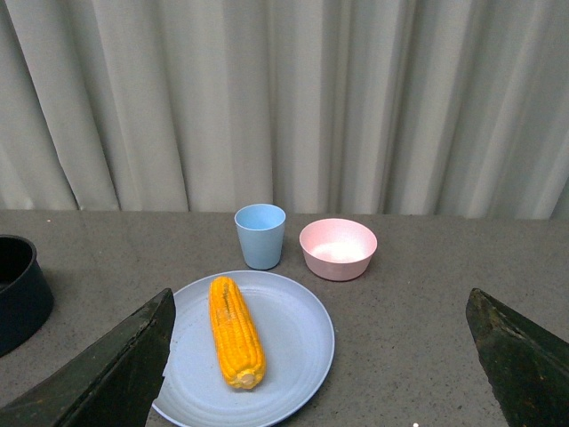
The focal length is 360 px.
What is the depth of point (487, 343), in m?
0.090
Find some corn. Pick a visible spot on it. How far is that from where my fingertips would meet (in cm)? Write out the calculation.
Where the fingertips would meet: at (312, 297), depth ~ 10.0 cm
Corn: at (237, 344), depth ~ 37.0 cm
Ahead = object depth - fingertip depth = 37.0 - 10.0 = 27.0 cm
Right of the fingertips ~ -5.7 cm
Down from the fingertips ~ 11.0 cm
Total distance = sqrt(ahead**2 + right**2 + down**2) = sqrt(27.0**2 + (-5.7)**2 + 11.0**2) = 29.7 cm
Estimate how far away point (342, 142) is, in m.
0.684
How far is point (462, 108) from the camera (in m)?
0.640
